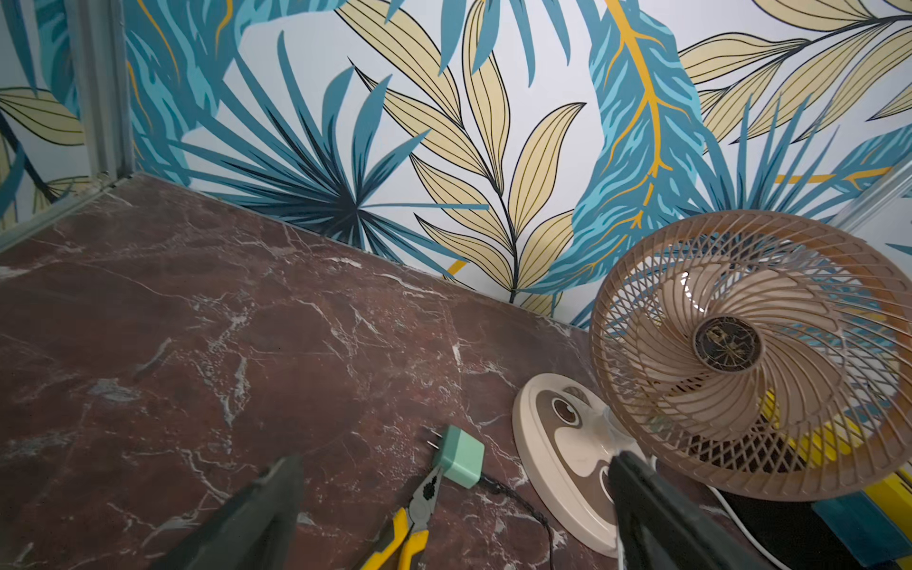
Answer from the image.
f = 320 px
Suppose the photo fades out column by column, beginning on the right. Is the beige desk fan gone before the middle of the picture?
Yes.

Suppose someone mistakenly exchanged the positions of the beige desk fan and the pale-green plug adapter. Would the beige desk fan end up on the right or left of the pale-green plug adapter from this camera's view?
Left.

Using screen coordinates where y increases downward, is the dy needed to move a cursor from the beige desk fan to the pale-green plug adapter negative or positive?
Positive.

